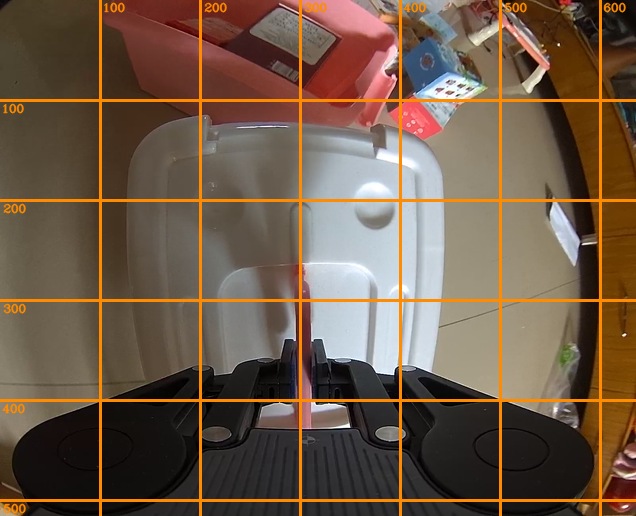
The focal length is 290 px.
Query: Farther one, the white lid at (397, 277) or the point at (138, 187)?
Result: The white lid at (397, 277).
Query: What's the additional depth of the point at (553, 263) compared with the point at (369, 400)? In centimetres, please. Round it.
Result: 60 cm.
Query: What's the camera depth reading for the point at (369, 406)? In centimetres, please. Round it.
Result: 7 cm.
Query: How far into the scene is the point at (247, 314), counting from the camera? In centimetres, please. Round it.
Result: 15 cm.
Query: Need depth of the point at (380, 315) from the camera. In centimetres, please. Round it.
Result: 17 cm.
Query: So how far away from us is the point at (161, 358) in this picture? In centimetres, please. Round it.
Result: 14 cm.
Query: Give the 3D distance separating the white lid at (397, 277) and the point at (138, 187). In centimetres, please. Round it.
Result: 15 cm.
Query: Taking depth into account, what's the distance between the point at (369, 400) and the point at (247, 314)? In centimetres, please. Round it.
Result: 9 cm.
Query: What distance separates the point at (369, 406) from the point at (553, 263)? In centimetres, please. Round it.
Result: 97 cm.
